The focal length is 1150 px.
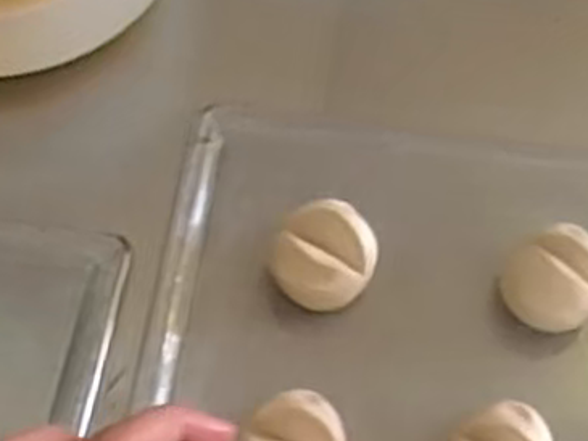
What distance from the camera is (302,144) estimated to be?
523mm

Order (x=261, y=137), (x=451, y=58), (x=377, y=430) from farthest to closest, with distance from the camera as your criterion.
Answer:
(x=451, y=58) > (x=261, y=137) > (x=377, y=430)

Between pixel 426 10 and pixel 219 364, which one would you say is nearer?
pixel 219 364

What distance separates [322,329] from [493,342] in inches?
2.86

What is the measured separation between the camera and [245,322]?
480mm

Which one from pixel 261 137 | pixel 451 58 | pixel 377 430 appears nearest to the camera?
pixel 377 430

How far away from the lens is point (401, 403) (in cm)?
47.0

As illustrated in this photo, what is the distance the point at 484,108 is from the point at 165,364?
0.694 ft

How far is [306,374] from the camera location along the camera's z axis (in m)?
0.473

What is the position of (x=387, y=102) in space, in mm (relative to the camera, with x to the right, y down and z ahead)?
(45, -57, 552)

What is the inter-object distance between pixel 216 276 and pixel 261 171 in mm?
55

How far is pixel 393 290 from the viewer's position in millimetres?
493

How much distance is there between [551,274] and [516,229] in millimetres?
54

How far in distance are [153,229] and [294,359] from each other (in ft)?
0.275

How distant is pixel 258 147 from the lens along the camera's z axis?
1.702 ft

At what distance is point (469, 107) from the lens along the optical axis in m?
0.566

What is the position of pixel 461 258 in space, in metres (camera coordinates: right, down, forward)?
(0.074, 0.017, 0.502)

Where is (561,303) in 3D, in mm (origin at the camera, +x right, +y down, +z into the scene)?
(108, 34, 460)

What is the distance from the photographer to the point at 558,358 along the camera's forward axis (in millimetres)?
479

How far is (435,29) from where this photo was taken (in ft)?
1.912

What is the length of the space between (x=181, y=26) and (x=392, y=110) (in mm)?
119

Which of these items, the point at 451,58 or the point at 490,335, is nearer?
the point at 490,335

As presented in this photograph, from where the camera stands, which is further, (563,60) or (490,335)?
(563,60)
